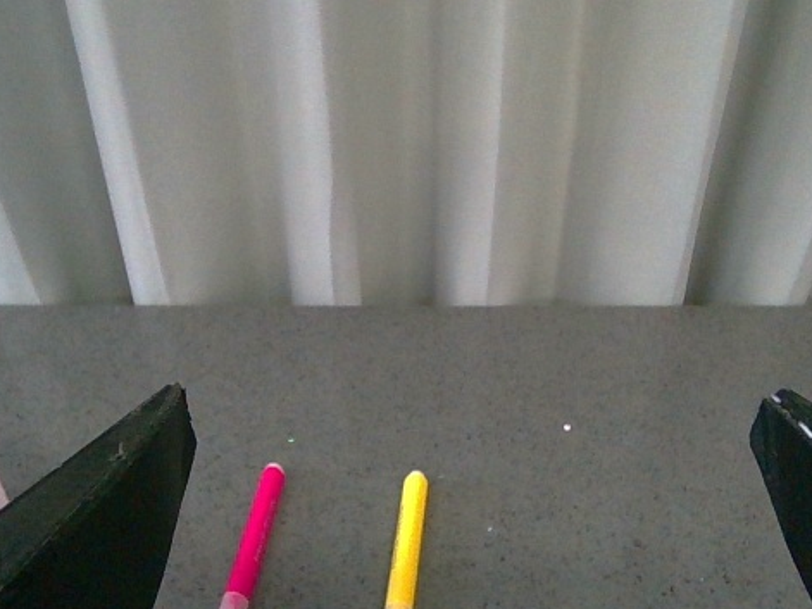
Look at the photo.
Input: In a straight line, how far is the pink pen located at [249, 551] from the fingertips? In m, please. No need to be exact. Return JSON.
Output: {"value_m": 0.35}
